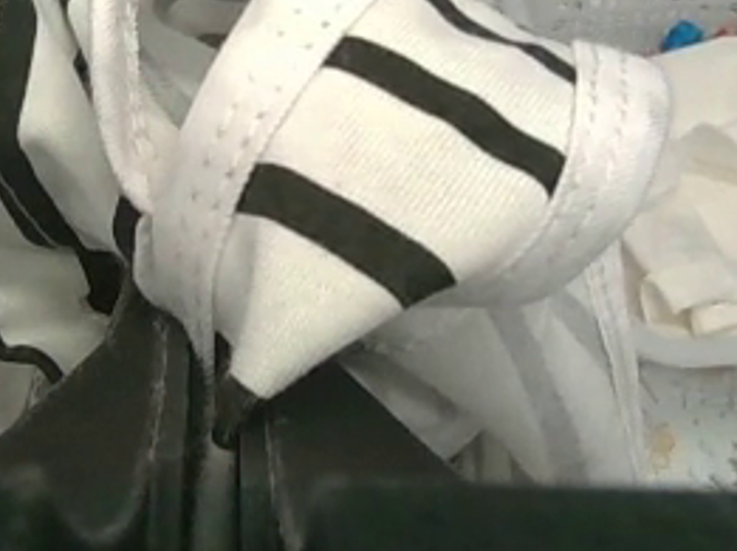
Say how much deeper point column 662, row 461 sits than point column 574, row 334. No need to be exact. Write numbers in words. Fifty centimetres
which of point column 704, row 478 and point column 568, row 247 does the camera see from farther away Point column 704, row 478
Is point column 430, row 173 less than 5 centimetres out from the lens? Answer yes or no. No
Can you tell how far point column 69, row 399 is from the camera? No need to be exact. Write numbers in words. Nine centimetres
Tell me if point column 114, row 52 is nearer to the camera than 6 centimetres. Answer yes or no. No
